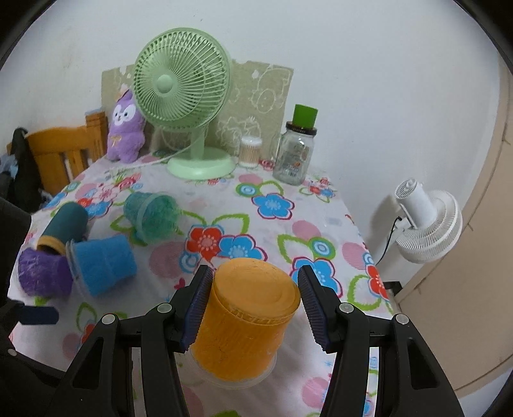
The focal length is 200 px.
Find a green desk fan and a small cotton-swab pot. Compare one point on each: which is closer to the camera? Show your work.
Green desk fan: at (186, 106), depth ~ 28.7 cm
Small cotton-swab pot: at (250, 152), depth ~ 48.1 cm
Depths: 28.7 < 48.1
Closer: green desk fan
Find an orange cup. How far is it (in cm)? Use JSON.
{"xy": [247, 314], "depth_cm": 8.6}
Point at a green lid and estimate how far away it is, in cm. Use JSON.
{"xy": [305, 116], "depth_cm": 37.4}
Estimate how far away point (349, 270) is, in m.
0.28
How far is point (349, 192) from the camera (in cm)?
64.4
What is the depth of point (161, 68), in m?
0.24
